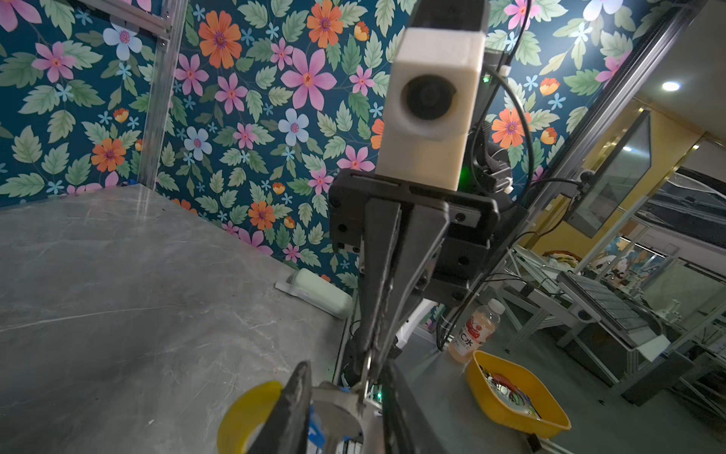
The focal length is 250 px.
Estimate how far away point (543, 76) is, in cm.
56.4
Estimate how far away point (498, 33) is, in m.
0.548
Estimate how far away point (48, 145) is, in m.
0.534
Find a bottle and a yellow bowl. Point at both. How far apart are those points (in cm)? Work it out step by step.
Bottle: at (482, 322), depth: about 69.0 cm
Yellow bowl: at (553, 423), depth: about 63.8 cm
Offset across the image: about 26.6 cm
Depth offset = 69.0 - 63.8 = 5.2 cm
Total distance = sqrt(offset across the image^2 + depth offset^2) = sqrt(26.6^2 + 5.2^2) = 27.1 cm
